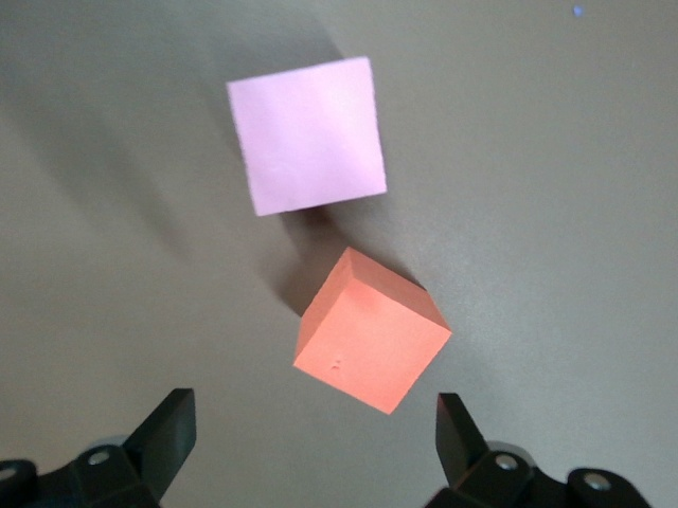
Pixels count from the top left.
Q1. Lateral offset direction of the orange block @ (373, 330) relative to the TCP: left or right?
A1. right

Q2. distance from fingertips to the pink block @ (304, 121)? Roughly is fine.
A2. 12 cm

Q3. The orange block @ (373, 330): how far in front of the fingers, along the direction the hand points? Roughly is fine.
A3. 4 cm

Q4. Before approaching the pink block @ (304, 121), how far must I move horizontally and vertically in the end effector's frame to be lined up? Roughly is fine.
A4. left 1 cm, up 12 cm

